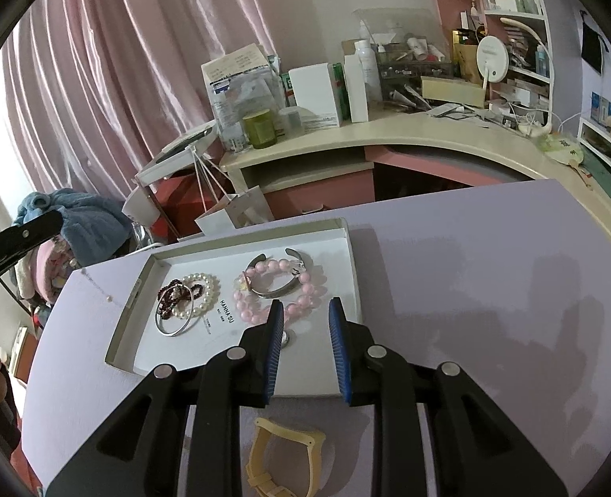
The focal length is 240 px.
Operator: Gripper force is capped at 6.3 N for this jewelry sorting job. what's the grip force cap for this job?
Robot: 6.3 N
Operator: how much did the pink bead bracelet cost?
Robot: Can't tell the price of the bracelet from a photo.
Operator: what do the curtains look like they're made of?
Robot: shiny satin-like fabric
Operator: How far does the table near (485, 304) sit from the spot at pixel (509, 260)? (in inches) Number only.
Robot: 2.8
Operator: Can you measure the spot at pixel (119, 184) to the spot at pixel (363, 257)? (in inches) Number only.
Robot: 46.9
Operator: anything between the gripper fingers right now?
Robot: no, nothing held
